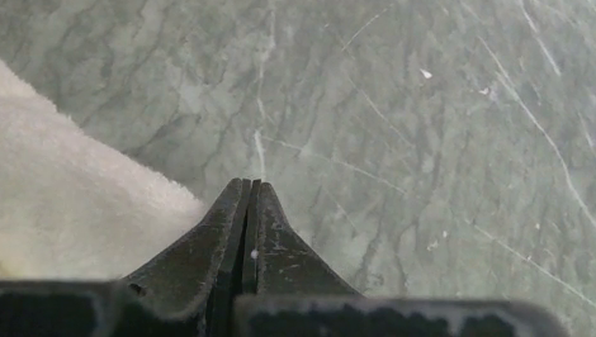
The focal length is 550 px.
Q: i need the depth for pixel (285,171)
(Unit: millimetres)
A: 214
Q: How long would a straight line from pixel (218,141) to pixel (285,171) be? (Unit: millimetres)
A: 29
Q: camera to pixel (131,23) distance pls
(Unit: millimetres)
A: 206
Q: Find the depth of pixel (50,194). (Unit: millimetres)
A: 141
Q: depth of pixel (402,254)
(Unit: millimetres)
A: 224
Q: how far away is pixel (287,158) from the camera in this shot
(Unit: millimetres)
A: 216
